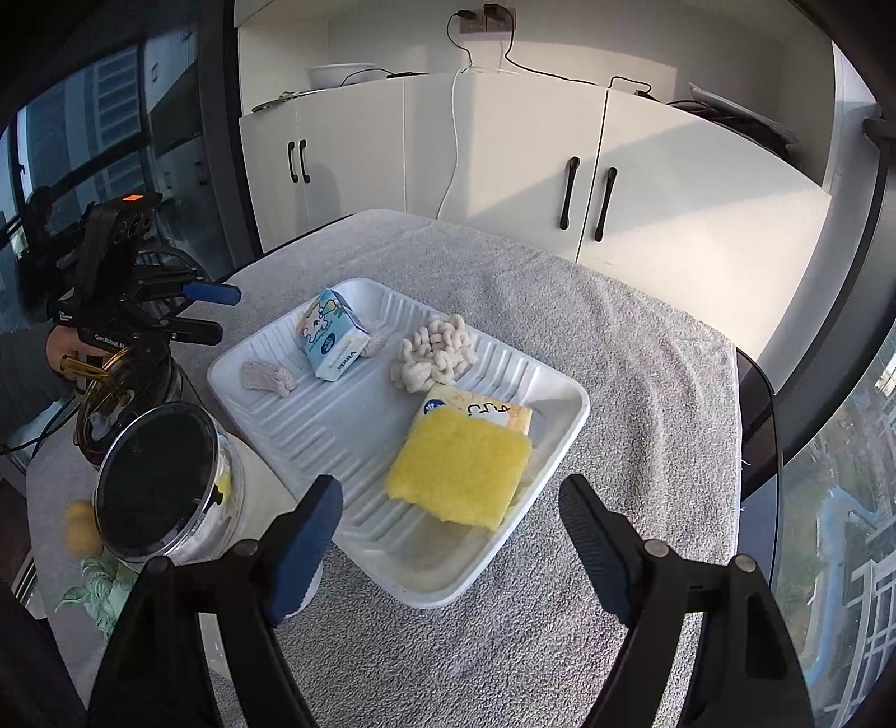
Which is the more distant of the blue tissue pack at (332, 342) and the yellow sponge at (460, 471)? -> the blue tissue pack
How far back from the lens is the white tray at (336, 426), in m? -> approximately 0.252 m
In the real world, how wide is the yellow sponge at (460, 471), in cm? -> approximately 6.5 cm
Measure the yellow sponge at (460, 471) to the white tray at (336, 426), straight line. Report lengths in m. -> approximately 0.121 m
